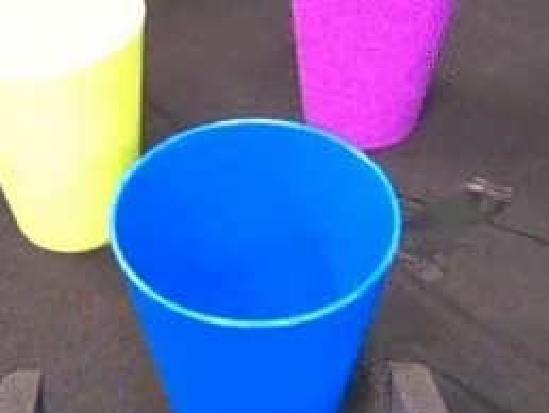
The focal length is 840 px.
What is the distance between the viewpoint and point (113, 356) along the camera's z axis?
25.6cm

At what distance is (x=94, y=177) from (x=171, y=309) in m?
0.096

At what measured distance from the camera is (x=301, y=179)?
0.222 meters

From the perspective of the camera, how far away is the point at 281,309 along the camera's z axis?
25.4 cm

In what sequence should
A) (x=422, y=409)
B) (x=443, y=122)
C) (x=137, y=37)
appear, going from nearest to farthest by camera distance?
(x=422, y=409)
(x=137, y=37)
(x=443, y=122)

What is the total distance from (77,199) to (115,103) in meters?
0.038

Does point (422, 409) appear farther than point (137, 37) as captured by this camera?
No

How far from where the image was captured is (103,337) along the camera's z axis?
261mm

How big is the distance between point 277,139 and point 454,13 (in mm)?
208

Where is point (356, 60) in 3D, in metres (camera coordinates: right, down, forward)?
(0.027, -0.050, 0.288)

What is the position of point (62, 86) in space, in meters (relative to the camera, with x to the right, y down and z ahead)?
(-0.058, -0.033, 0.224)

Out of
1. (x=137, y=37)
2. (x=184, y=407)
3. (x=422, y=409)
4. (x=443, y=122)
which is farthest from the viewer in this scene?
(x=443, y=122)

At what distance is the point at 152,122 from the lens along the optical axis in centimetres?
33.5

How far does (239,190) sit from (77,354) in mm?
77

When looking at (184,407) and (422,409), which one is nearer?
(422,409)

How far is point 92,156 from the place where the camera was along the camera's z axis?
251 millimetres

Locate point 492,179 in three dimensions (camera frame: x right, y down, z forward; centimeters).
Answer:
(7.7, -1.0, 31.5)

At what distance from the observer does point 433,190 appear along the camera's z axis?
31.0 centimetres

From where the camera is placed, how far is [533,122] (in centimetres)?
33.9

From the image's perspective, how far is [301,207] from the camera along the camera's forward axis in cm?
22.8

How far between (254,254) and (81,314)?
6.5 centimetres
